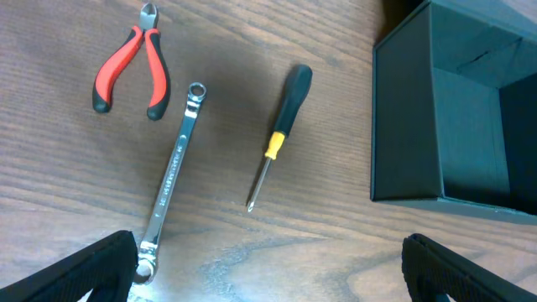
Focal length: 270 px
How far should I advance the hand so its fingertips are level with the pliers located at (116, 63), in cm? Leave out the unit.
16.0
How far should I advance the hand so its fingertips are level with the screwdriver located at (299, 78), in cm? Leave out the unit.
19.4
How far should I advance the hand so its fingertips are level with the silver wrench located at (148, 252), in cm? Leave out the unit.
7.9
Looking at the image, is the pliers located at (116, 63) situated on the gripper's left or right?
left
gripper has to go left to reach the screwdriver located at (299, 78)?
No.
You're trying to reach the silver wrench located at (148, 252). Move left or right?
left
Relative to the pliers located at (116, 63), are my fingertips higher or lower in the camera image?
Lower.
